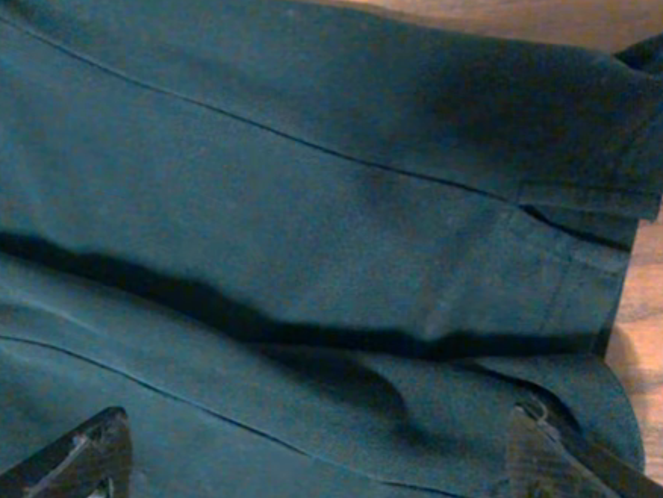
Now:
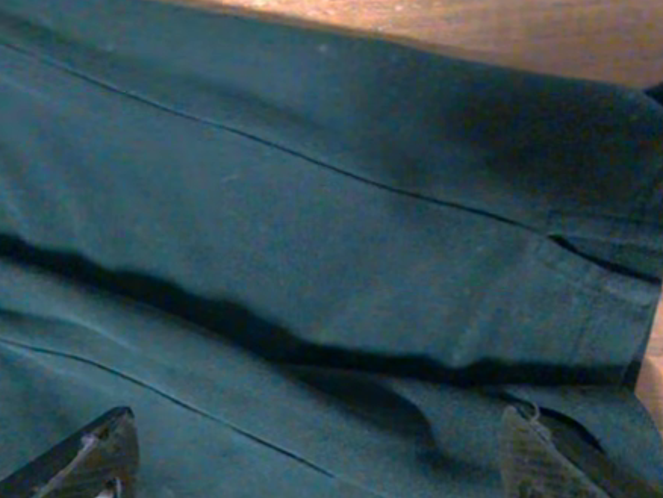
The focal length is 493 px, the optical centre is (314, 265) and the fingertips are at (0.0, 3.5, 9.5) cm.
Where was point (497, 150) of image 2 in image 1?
[469, 120]
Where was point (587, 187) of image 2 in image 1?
[558, 155]
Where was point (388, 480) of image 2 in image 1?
[362, 457]
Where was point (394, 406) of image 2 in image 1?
[367, 382]
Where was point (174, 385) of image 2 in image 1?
[144, 368]
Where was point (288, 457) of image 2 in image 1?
[262, 438]
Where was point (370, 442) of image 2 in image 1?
[343, 419]
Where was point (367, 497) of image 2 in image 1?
[342, 474]
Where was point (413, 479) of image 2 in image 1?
[388, 454]
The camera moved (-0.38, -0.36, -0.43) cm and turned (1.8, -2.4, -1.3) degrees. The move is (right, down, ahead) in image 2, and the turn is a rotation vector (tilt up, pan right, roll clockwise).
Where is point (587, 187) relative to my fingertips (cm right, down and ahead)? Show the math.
Same point in image 1: (558, 155)
Lens distortion: small
With the camera's turn undone = (558, 155) rotated by (-1.8, 2.4, 1.3) degrees = (585, 175)
Shift in y = 175 - 187 = -12 px
Pixels from centre = 175 - 265 = -90 px
Depth = (focal length * move down - pixels from centre * move ahead) / shift = (493 * (-0.36) - (-90) * (-0.43)) / (-12) = (-177.48 - 38.7) / (-12) = -216.18 / (-12) = 18.0 cm
Right of the camera = (x - centre x) * depth / focal length = (587 - 314) * 18.0 / 493 = 10.0 cm
Down from the camera = (y - centre y) * depth / focal length = (187 - 265) * 18.0 / 493 = -2.8 cm
Offset = (right, down, depth) - fingertips = (10.0, -2.8, 18.0) - (0.0, 3.5, 9.5) = (10.0, -6.3, 8.5) cm
Between the fingers? no
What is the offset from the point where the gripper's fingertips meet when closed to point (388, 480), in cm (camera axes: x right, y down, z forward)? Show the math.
Same point in image 1: (362, 457)
Lens distortion: small
With the camera's turn undone = (362, 457) rotated by (-1.8, 2.4, 1.3) degrees = (379, 477)
Shift in x = 379 - 388 = -9 px, too small to triangulate
Depth ≈ 17.3 cm
Right of the camera = (x - centre x) * depth / focal length = (388 - 314) * 17.3 / 493 = 2.6 cm
Down from the camera = (y - centre y) * depth / focal length = (480 - 265) * 17.3 / 493 = 7.5 cm
Offset = (right, down, depth) - fingertips = (2.6, 7.5, 17.3) - (0.0, 3.5, 9.5) = (2.6, 4.0, 7.8) cm
Between the fingers? no
